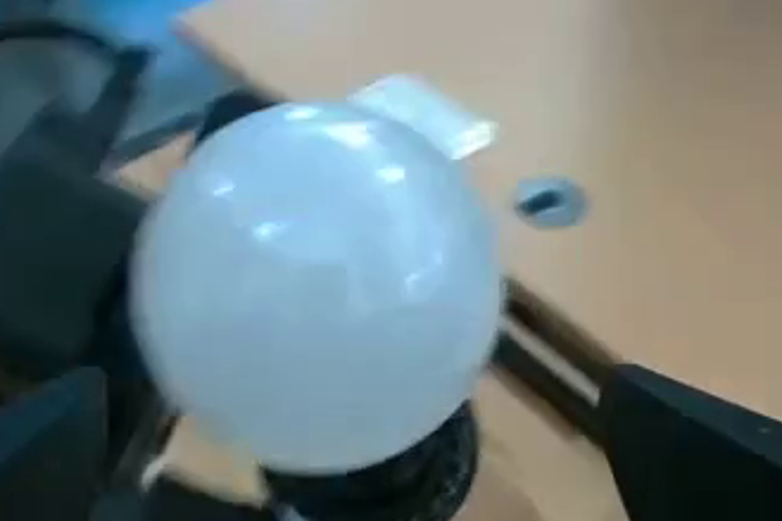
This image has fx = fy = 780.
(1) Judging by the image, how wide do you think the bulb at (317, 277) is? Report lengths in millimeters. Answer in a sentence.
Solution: The breadth of the bulb at (317, 277) is about 57mm.
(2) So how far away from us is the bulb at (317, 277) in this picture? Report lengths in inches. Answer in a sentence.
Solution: The range from the camera to the bulb at (317, 277) is 4.4in.
